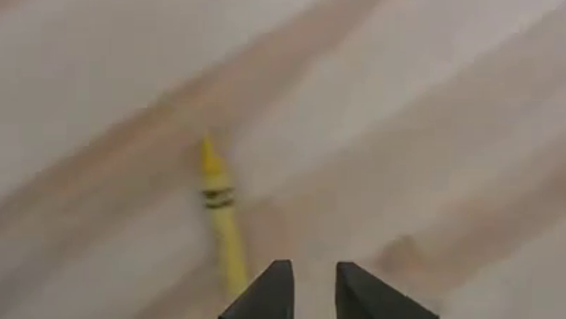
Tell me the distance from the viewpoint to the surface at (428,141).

0.171 m.

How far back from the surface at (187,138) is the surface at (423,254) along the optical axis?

0.026 m.

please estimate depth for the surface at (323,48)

0.158 m.

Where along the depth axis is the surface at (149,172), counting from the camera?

0.150 m.

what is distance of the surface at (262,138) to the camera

0.157 m.

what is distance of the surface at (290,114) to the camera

0.158 m.

